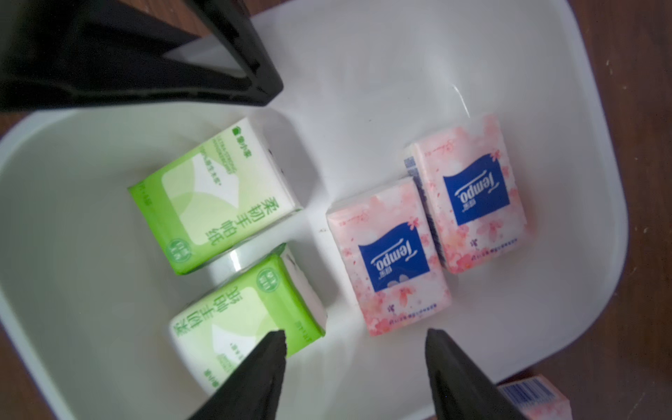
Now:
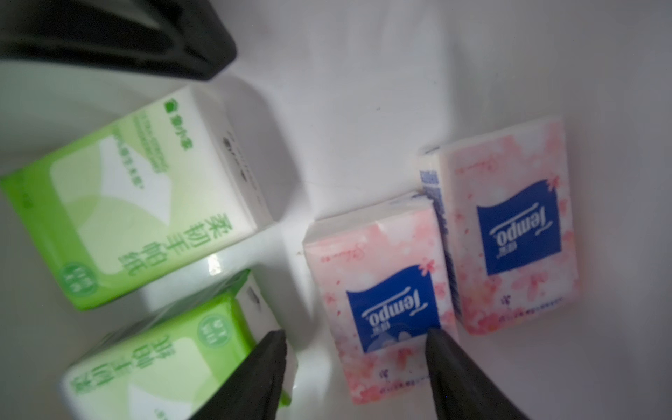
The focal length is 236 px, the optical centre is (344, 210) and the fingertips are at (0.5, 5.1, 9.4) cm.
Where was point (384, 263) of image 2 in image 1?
[383, 222]
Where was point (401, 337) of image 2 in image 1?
[401, 279]
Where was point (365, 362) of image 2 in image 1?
[376, 299]
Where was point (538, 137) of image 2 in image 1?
[480, 125]
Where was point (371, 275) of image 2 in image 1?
[374, 232]
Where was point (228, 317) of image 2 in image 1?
[276, 270]
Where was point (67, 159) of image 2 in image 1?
[172, 170]
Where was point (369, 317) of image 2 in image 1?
[376, 263]
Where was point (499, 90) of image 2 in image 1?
[454, 97]
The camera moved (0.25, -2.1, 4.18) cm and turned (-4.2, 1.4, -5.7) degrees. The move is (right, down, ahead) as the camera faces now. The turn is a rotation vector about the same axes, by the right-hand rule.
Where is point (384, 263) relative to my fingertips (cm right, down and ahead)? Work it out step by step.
In image 1: (383, 222)
Lens distortion: small
With the camera's turn undone = (383, 222) rotated by (4.2, -1.4, 5.7) degrees = (377, 208)
Shift in y = 208 − 263 = -55 px
Pixels from centre = 208 − 210 = -2 px
Depth = (focal length × move down − pixels from centre × move ahead) / shift = (236 × (-2.1) − (-2) × 4.18) / (-55) = (-495.6 − (-8.36)) / (-55) = -487.24 / (-55) = 8.9 cm
Right of the camera ≈ 1.5 cm
Down from the camera ≈ 1.8 cm
Offset = (right, down, depth) − fingertips = (1.5, 1.8, 8.9) − (0.5, 5.1, 9.4) = (1.0, -3.3, -0.5) cm
Would closing now pinch that exact spot? no
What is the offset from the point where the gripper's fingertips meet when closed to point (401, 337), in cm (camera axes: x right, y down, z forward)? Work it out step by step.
In image 1: (401, 279)
Lens distortion: small
With the camera's turn undone = (401, 279) rotated by (4.2, -1.4, 5.7) degrees = (388, 265)
Shift in y = 265 − 337 = -72 px
Pixels from centre = 265 − 210 = 55 px
Depth = (focal length × move down − pixels from centre × move ahead) / shift = (236 × (-2.1) − 55 × 4.18) / (-72) = (-495.6 − 229.9) / (-72) = -725.5 / (-72) = 10.1 cm
Right of the camera ≈ 2.4 cm
Down from the camera ≈ 5.1 cm
Offset = (right, down, depth) − fingertips = (2.4, 5.1, 10.1) − (0.5, 5.1, 9.4) = (1.9, 0.0, 0.7) cm
Would closing now pinch that exact spot? maybe
